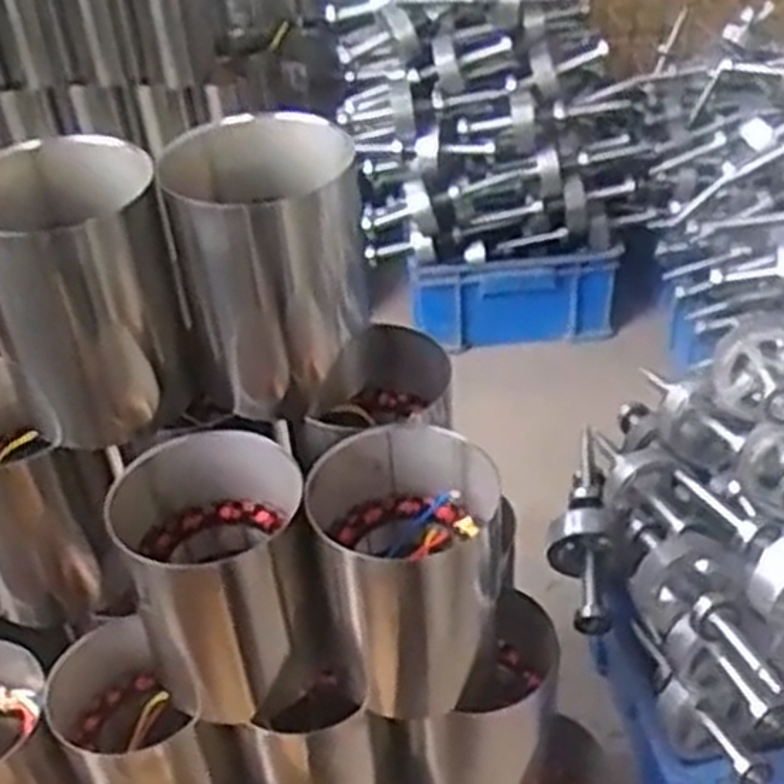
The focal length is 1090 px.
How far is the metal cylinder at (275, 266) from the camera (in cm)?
74.0
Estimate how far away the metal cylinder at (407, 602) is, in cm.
74.9
